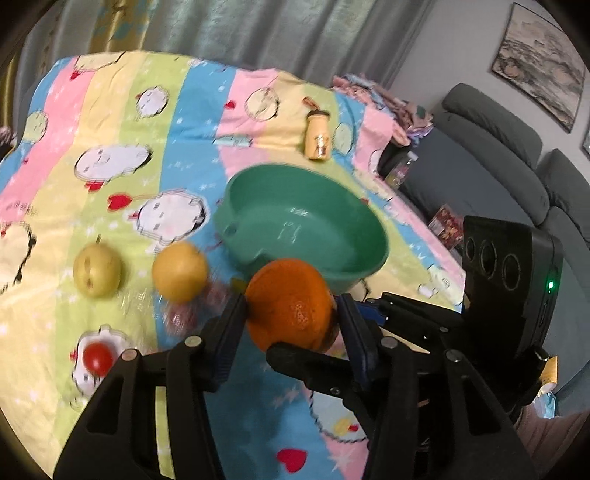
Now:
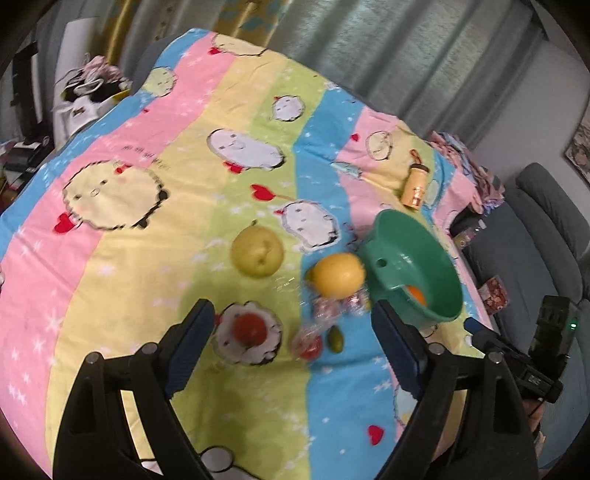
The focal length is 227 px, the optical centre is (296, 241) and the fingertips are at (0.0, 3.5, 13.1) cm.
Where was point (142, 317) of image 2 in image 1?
[28, 366]
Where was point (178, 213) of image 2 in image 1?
[43, 254]
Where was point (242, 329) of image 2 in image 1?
[85, 360]
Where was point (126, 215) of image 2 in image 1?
[7, 274]
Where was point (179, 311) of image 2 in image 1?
[49, 352]
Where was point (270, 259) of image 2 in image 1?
[95, 276]
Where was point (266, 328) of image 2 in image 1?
[112, 355]
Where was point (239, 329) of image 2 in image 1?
[84, 361]
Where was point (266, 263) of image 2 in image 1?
[94, 282]
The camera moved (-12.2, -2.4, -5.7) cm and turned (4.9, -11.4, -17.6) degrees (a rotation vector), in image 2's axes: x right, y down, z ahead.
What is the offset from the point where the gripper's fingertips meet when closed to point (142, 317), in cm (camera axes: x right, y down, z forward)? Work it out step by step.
Match in image 1: (28, 366)
Lens distortion: too large to triangulate
Depth by eye ≈ 16.1 cm
Right of the camera ≈ -13.9 cm
Down from the camera ≈ 6.8 cm
Offset = (right, down, depth) - fingertips = (-13.9, 6.8, 16.1) - (0.0, 3.5, 13.1) = (-13.9, 3.3, 3.0) cm
Would the fingertips close on that exact spot? no
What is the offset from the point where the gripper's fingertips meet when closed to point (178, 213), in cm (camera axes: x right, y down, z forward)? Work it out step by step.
Match in image 1: (43, 254)
Lens distortion: too large to triangulate
Depth by eye ≈ 25.3 cm
Right of the camera ≈ -14.6 cm
Down from the camera ≈ -3.5 cm
Offset = (right, down, depth) - fingertips = (-14.6, -3.5, 25.3) - (0.0, 3.5, 13.1) = (-14.6, -7.0, 12.2) cm
Would the fingertips close on that exact spot? no
